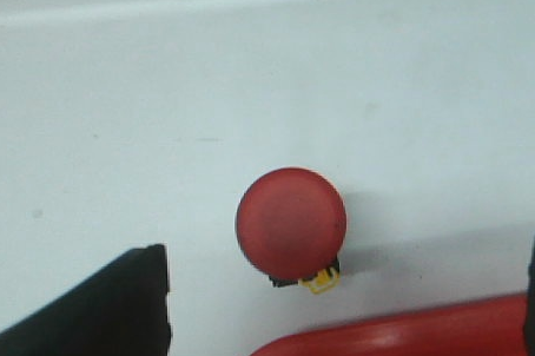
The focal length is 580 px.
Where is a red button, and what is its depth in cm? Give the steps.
Location: (290, 215)
Edges: (266, 273), (315, 174)
Apparent span = √((315 − 266)² + (273 − 174)²) = 110 px
True span ≈ 3.9 cm
Depth = focal length × true span ÷ apparent span = 580 × 3.9 ÷ 110 = 20.6 cm
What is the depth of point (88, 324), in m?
0.080
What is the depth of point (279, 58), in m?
0.304
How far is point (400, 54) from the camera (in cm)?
30.7
